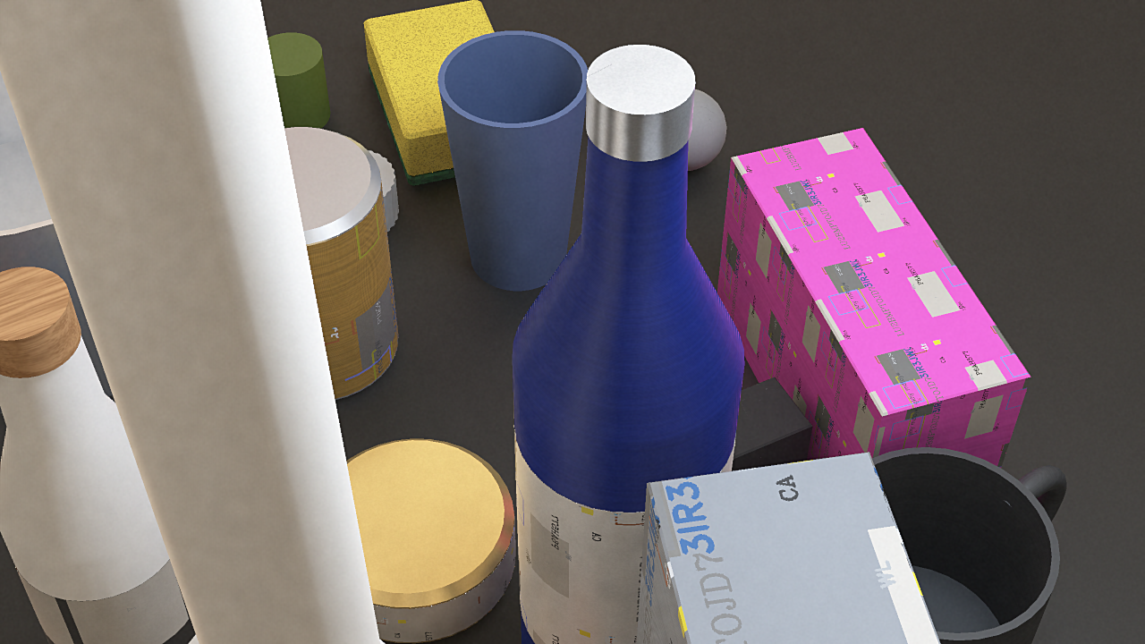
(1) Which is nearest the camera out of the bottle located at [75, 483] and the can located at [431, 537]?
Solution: The bottle.
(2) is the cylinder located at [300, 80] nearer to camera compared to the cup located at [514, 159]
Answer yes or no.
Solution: No.
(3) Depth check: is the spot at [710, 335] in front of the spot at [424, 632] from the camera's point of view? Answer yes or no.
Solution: Yes.
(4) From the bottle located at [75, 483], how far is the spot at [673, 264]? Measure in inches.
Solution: 8.0 inches.
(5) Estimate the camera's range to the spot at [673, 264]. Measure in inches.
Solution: 19.5 inches.
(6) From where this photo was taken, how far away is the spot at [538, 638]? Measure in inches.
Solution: 24.8 inches.
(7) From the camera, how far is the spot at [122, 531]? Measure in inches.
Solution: 21.4 inches.
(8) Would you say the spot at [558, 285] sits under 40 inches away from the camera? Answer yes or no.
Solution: Yes.
